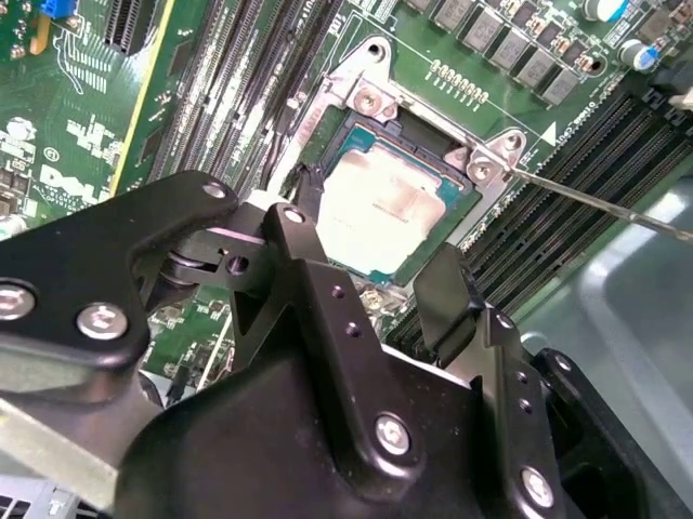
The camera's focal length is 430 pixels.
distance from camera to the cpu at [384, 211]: 15.7 centimetres.
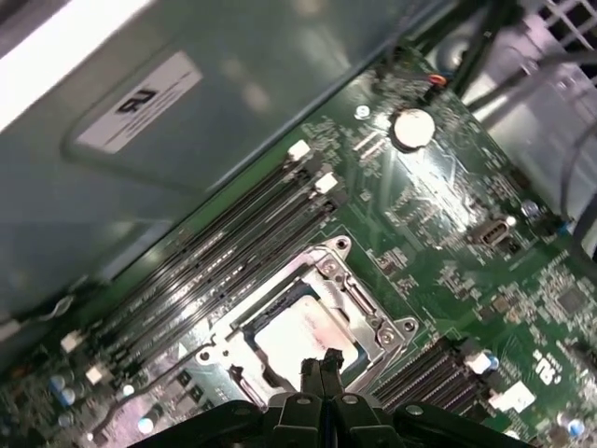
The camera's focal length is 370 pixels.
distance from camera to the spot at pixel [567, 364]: 19.4 centimetres.
